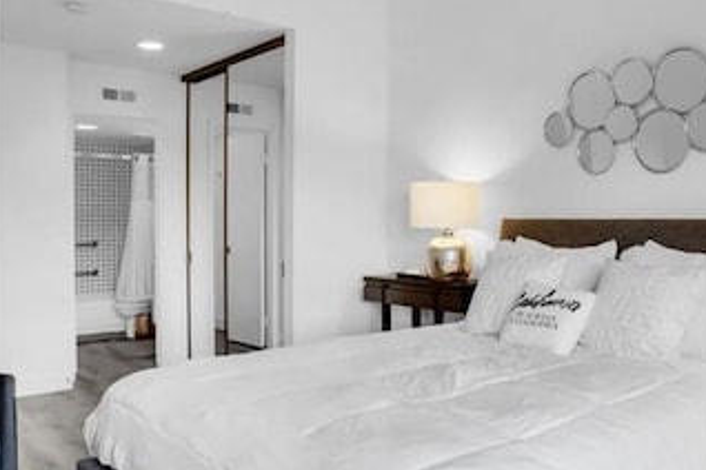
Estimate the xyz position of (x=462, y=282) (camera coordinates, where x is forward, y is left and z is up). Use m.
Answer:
(3.98, -0.67, -0.29)

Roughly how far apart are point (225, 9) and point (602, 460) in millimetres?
3537

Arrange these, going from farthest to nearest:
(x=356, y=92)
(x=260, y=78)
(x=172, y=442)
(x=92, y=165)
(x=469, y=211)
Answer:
(x=92, y=165), (x=260, y=78), (x=356, y=92), (x=469, y=211), (x=172, y=442)

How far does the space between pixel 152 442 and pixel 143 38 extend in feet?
11.4

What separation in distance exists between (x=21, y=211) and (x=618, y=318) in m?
4.29

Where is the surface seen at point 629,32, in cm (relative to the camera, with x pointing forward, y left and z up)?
(329, -141, 103)

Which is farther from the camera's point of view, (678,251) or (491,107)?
(491,107)

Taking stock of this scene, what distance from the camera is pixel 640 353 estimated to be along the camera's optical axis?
245cm

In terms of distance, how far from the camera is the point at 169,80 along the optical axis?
602 centimetres

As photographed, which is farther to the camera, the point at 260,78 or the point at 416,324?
the point at 260,78

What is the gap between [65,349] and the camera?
5392 mm

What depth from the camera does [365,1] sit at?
4.84 metres

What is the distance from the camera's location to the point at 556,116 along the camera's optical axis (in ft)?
12.0

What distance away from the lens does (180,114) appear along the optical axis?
6.09m

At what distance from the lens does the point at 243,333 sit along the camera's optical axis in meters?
6.59

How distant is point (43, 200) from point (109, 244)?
205cm

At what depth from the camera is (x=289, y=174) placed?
184 inches

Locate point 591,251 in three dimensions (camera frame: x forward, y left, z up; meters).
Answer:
(3.13, -1.16, -0.08)

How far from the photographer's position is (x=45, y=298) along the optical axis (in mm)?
5330

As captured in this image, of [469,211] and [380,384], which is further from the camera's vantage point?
[469,211]

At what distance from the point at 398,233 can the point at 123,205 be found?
11.7ft

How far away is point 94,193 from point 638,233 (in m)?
5.63

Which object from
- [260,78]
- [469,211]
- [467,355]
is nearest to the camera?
[467,355]
